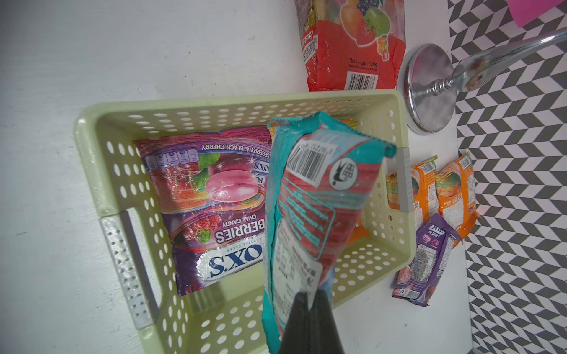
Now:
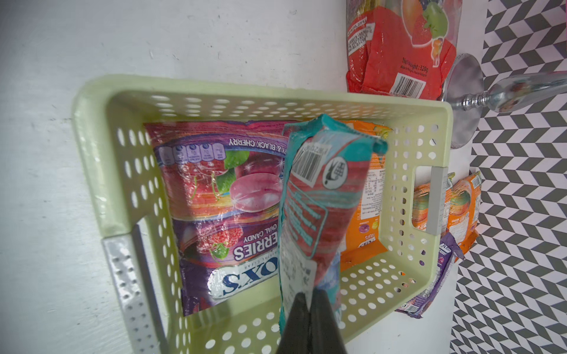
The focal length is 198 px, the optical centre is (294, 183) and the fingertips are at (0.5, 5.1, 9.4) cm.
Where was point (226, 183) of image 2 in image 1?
[201, 180]
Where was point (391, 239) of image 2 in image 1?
[374, 224]
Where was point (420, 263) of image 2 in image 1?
[400, 241]
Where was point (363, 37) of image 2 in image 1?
[313, 47]
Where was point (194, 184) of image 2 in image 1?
[175, 183]
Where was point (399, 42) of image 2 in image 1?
[343, 46]
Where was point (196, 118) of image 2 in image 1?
[175, 133]
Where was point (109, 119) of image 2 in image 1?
[98, 134]
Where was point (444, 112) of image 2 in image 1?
[394, 98]
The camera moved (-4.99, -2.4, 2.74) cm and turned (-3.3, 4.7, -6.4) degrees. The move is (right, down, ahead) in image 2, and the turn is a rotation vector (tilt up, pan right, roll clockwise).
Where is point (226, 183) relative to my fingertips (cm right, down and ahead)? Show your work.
In image 1: (201, 180)
Lens distortion: small
With the camera's turn undone = (201, 180) rotated by (3.3, -4.7, 6.4) degrees = (182, 156)
Parallax in x = 182 - 226 = -44 px
Pixels from centre = 182 - 294 = -112 px
Depth = (focal length × move right - pixels from centre × move ahead) / parallax = (198 × (-4.99) - (-112) × 2.74) / (-44) = (-988.02 - (-306.88)) / (-44) = -681.14 / (-44) = 15.5 cm
Right of the camera = (x - centre x) × depth / focal length = (226 - 294) × 15.5 / 198 = -5.3 cm
Down from the camera = (y - centre y) × depth / focal length = (183 - 183) × 15.5 / 198 = 0.0 cm
Offset = (right, down, depth) - fingertips = (-5.3, 0.0, 15.5) - (0.5, 5.1, 9.4) = (-5.8, -5.1, 6.1) cm
Is that point where the fingertips would close? no
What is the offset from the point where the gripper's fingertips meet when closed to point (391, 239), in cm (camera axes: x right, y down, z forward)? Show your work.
In image 1: (374, 224)
Lens distortion: small
With the camera's turn undone = (374, 224) rotated by (3.3, -4.7, 6.4) degrees = (351, 219)
Parallax in x = 351 - 391 = -40 px
Pixels from centre = 351 - 294 = 57 px
Depth = (focal length × move right - pixels from centre × move ahead) / parallax = (198 × (-4.99) - 57 × 2.74) / (-40) = (-988.02 - 156.18) / (-40) = -1144.2 / (-40) = 28.6 cm
Right of the camera ≈ 13.8 cm
Down from the camera ≈ 7.4 cm
Offset = (right, down, depth) - fingertips = (13.8, 7.4, 28.6) - (0.5, 5.1, 9.4) = (13.3, 2.3, 19.2) cm
Is that point where the fingertips would close? no
